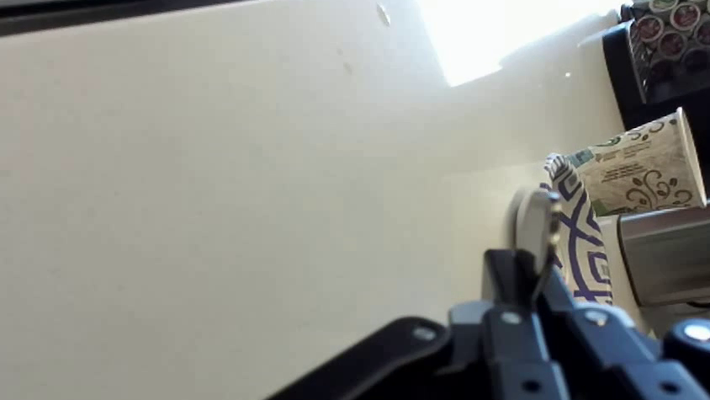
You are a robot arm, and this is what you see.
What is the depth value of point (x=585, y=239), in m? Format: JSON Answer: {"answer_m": 0.497}
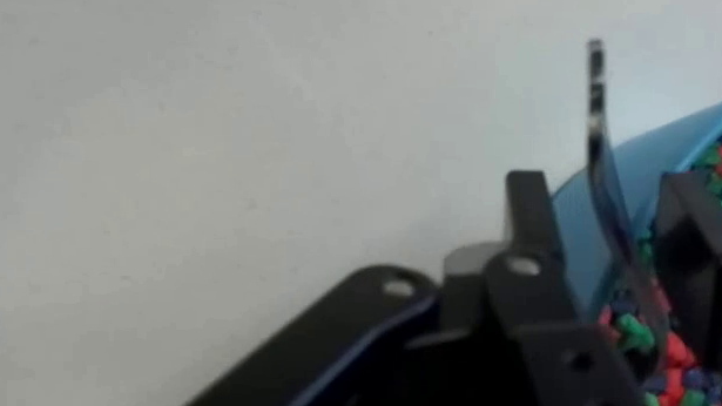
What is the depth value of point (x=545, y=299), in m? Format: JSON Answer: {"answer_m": 0.120}
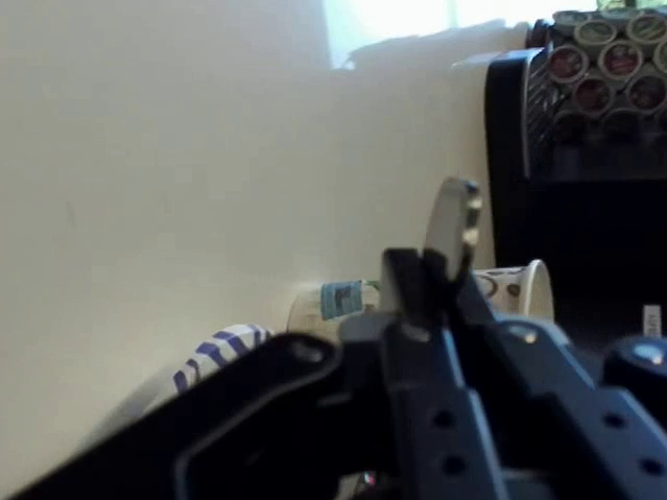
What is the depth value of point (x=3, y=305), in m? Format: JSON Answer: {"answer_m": 0.210}
